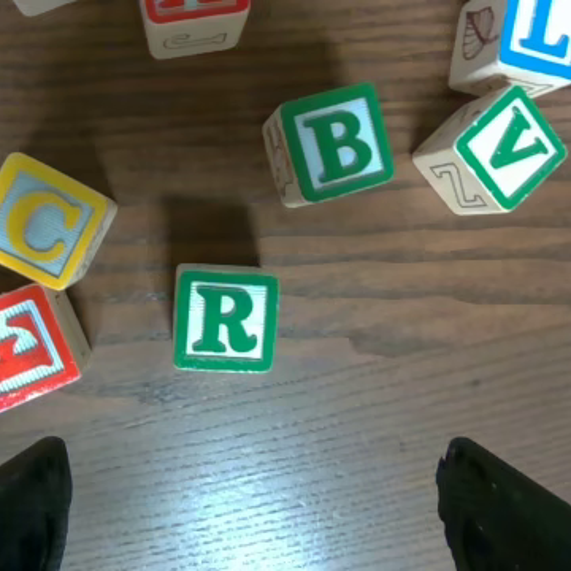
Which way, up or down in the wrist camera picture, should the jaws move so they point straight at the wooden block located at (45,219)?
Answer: up
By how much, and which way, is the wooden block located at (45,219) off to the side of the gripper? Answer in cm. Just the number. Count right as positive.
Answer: -5.6
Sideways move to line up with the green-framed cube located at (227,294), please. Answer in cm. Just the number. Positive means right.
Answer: -0.6
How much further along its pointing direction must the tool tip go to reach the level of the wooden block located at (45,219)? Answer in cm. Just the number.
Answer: 6.4
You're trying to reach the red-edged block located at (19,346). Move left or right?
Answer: left
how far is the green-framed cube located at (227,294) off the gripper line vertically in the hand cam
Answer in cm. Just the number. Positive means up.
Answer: 0.3
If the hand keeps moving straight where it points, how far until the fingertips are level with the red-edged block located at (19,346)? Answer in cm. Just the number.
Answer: 5.1
